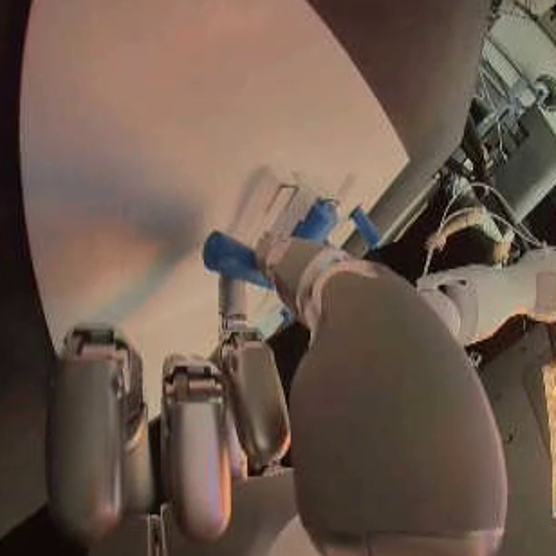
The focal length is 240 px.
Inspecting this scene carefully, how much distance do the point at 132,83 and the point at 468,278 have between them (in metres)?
0.470

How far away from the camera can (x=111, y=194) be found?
0.253 feet

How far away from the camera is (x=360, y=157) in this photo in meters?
0.205

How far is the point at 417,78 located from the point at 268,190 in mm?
162

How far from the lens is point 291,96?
0.109 metres

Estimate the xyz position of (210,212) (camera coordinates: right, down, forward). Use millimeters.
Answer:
(-36, -29, 127)

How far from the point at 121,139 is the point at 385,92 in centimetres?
17.2

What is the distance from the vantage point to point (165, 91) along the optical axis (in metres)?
0.069

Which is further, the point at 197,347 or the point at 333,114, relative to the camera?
the point at 197,347

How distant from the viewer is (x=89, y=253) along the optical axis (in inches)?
3.29

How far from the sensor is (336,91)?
125mm

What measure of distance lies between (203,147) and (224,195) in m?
0.032

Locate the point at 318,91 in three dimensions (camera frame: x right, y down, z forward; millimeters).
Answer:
(20, -80, 117)

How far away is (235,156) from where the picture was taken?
113mm

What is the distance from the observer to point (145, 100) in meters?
0.066

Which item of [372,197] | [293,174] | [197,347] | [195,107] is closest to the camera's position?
[195,107]

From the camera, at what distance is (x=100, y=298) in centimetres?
10.1

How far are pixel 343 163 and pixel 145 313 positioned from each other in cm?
17.3

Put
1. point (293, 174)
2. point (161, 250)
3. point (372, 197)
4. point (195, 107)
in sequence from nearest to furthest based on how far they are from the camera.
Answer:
point (195, 107) < point (161, 250) < point (293, 174) < point (372, 197)

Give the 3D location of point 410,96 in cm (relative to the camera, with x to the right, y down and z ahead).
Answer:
(11.5, -13.5, 18.3)

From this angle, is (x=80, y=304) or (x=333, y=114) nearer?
(x=80, y=304)

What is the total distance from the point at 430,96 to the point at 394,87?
0.317 feet

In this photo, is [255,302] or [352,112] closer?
[352,112]
